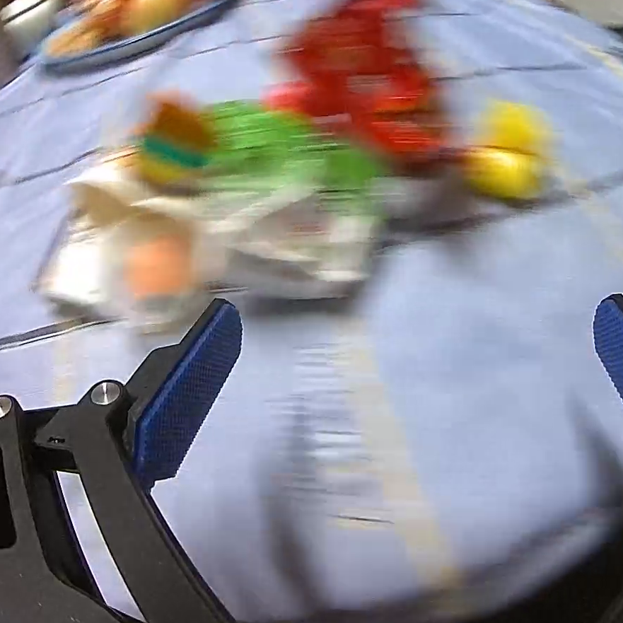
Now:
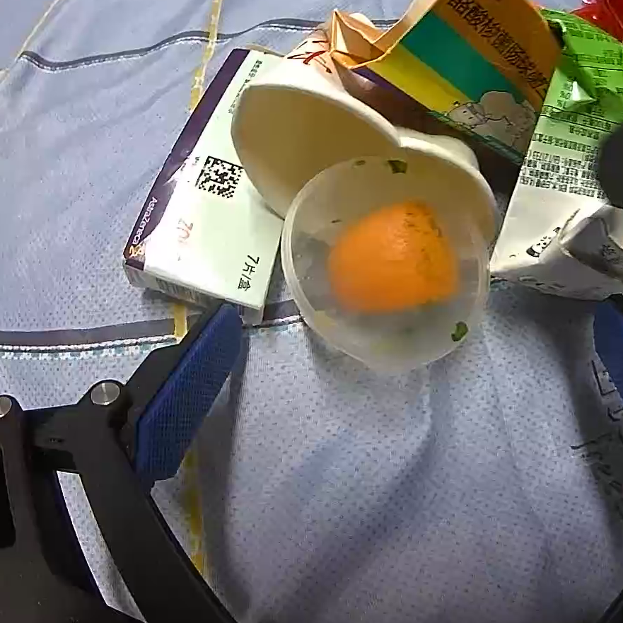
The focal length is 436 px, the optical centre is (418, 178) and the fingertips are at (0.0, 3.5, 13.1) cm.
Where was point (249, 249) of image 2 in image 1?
[98, 277]
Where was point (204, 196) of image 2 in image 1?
[79, 251]
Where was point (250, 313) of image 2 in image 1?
[101, 313]
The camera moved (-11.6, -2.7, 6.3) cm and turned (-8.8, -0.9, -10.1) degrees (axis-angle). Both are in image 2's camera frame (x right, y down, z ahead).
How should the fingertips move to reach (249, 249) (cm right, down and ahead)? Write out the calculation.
Match in image 1: (98, 277)
Lens distortion: too large to triangulate
Depth by eye: about 11.6 cm
Right of the camera: about -4.8 cm
Down from the camera: about 2.0 cm
Offset = (right, down, depth) - fingertips = (-4.8, 2.0, 11.6) - (0.0, 3.5, 13.1) = (-4.8, -1.5, -1.5) cm
Would closing now pinch that exact spot? maybe
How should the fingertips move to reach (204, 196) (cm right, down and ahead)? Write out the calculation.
Match in image 1: (79, 251)
Lens distortion: too large to triangulate
Depth by eye: about 12.0 cm
Right of the camera: about -6.5 cm
Down from the camera: about 0.5 cm
Offset = (right, down, depth) - fingertips = (-6.5, 0.5, 12.0) - (0.0, 3.5, 13.1) = (-6.5, -3.0, -1.1) cm
Would closing now pinch that exact spot? no
